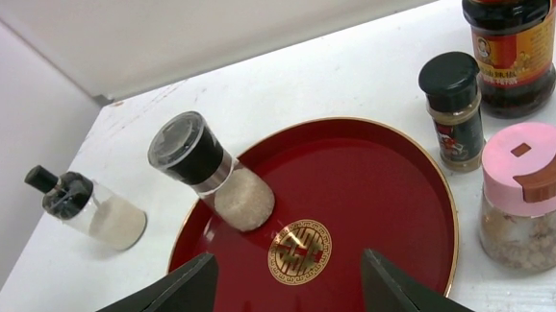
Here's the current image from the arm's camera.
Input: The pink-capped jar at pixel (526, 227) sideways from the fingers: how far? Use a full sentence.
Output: The TCP must translate sideways to align with the pink-capped jar at pixel (526, 227), by 5.8 in to the right.
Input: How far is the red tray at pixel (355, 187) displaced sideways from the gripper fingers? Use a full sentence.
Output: With respect to the gripper tips, the lateral displacement of the red tray is 2.4 in to the right.
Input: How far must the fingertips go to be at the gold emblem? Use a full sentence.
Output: The separation between the fingertips and the gold emblem measures 9.0 in.
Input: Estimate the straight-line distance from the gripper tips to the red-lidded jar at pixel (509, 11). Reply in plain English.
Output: Straight-line range from the fingertips to the red-lidded jar at pixel (509, 11): 9.6 in.
